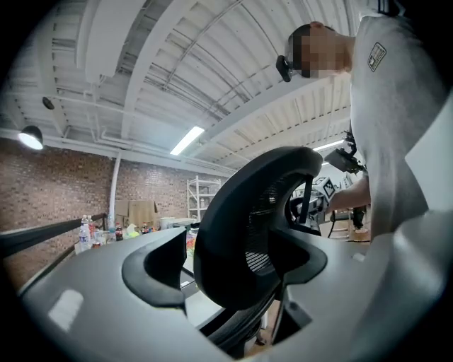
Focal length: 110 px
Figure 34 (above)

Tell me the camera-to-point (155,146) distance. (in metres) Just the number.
2.88
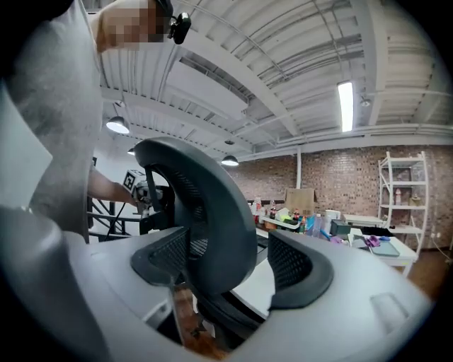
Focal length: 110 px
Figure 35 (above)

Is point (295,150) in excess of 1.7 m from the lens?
Yes.
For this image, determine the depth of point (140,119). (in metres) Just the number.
2.75
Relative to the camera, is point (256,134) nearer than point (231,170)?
Yes.
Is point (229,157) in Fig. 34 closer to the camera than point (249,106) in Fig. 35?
No.
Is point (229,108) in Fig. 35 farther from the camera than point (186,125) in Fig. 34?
No.
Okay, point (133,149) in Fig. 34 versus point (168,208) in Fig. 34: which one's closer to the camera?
point (133,149) in Fig. 34
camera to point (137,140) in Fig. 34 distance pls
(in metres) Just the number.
2.41
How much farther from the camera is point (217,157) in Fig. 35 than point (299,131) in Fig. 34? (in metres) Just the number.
2.97
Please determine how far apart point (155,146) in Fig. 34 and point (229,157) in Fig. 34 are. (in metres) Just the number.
2.70
